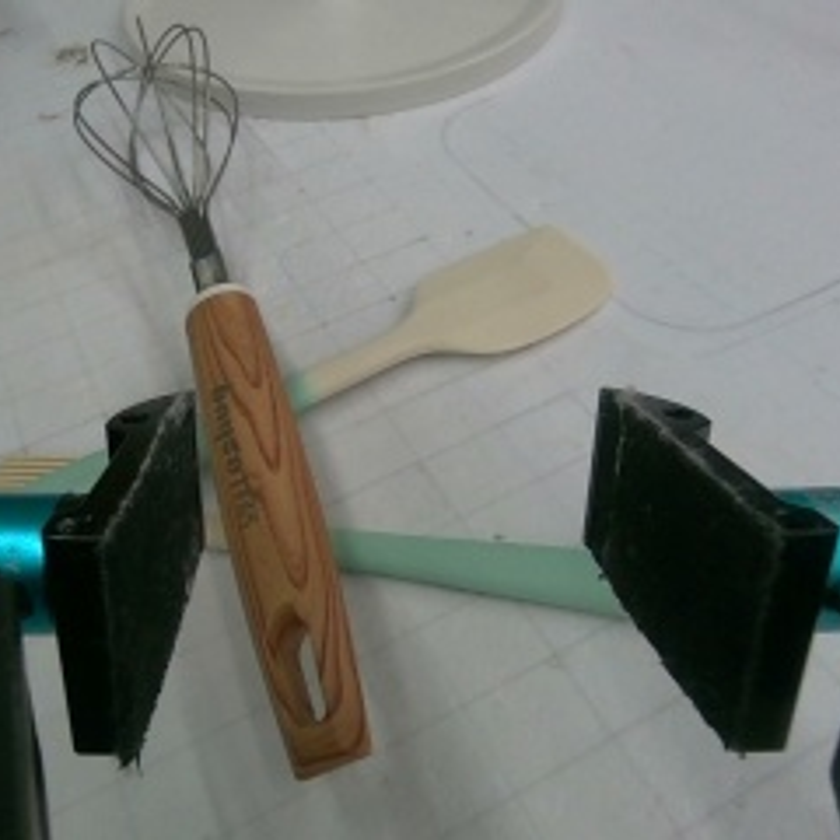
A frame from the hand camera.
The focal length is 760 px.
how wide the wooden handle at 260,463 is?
2.0 cm
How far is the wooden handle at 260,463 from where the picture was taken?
16.6 cm
